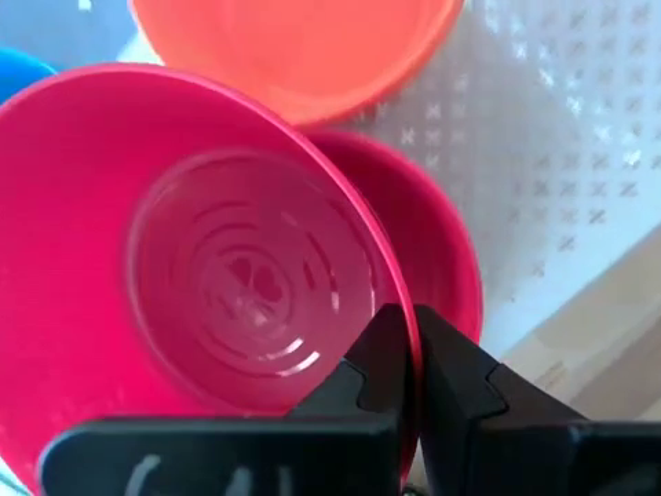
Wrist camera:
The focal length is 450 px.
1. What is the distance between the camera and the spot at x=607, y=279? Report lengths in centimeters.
The depth is 31.1 cm.
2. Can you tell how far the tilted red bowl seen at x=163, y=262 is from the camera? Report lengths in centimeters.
Approximately 15.2 cm.
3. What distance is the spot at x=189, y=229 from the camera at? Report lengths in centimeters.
14.7 cm.
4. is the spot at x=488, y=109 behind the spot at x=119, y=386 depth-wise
yep
